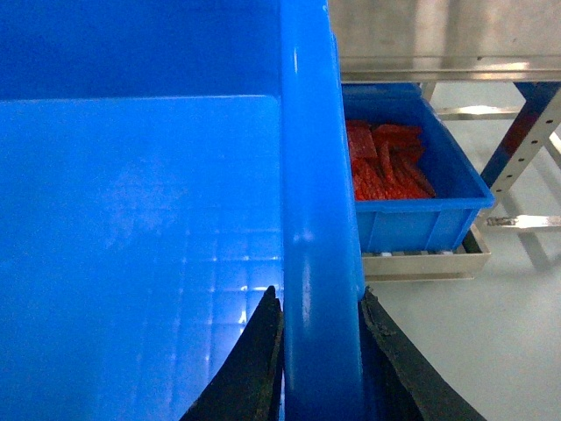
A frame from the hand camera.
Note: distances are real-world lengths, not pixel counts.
straight-line distance point <487, 53> to point <311, 145>: 19 inches
point <26, 304> z-depth: 9 inches
point <251, 263> depth estimate: 10 inches
